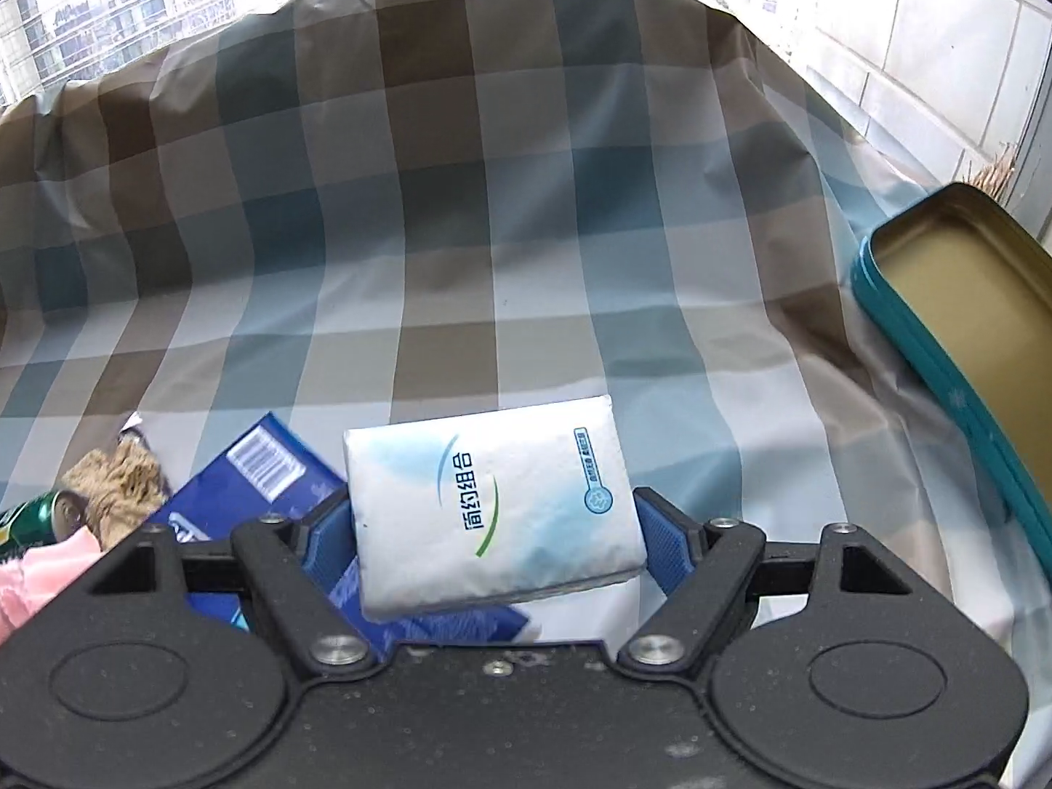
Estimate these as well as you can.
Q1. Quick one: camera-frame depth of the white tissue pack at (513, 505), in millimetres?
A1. 119 mm

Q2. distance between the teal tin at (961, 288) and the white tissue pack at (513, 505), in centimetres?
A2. 40.1 cm

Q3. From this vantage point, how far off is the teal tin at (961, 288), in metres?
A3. 0.300 m

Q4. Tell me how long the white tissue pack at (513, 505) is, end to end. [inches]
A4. 2.5 in

